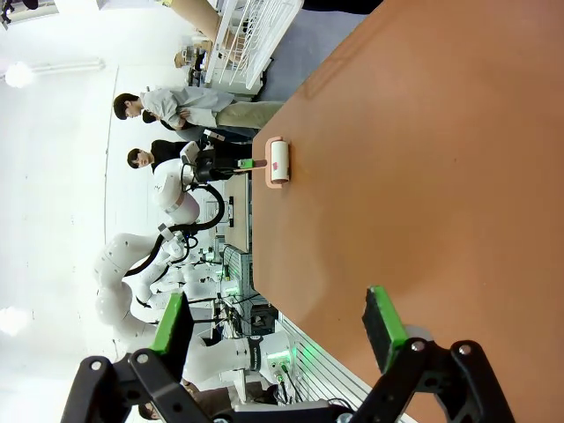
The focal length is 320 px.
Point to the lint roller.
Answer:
(279, 162)

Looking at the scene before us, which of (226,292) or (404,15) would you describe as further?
(226,292)

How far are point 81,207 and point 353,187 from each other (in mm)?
4319

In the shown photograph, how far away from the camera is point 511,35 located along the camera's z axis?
211mm

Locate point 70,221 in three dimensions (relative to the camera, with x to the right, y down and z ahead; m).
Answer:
(-2.893, 0.053, 3.701)

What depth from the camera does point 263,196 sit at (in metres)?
1.111

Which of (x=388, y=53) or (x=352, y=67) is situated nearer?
(x=388, y=53)

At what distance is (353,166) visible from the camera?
1.721ft

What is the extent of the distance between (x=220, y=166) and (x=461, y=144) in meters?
0.686

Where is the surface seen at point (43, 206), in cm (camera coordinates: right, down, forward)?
(-332.3, -15.4, 356.4)

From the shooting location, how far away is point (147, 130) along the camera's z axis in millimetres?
4084

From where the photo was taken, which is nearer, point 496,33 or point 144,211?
point 496,33

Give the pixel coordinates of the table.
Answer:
(423, 176)

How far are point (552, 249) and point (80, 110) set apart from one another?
5002 mm

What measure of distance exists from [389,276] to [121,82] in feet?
15.805

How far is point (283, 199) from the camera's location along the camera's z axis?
2.951 ft

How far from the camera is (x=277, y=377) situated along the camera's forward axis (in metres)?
1.028

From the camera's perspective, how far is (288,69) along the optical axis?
10.373 feet

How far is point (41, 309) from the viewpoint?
11.369 feet
